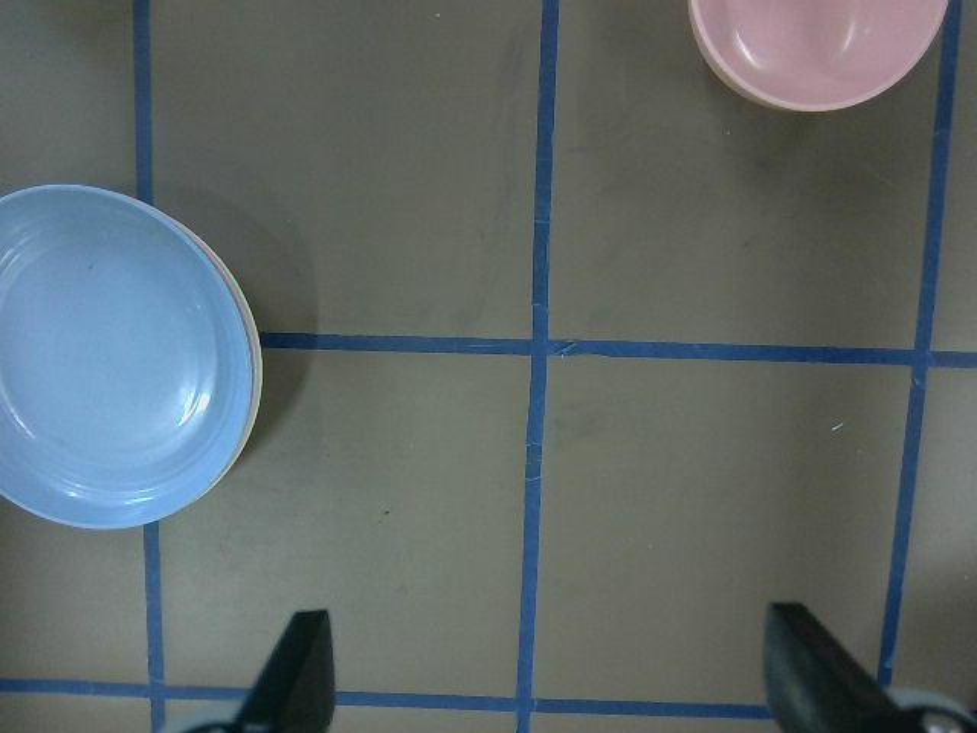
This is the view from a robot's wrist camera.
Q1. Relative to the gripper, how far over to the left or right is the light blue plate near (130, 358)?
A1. Left: 23.7 cm.

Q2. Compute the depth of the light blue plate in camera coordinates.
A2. 44.1 cm.

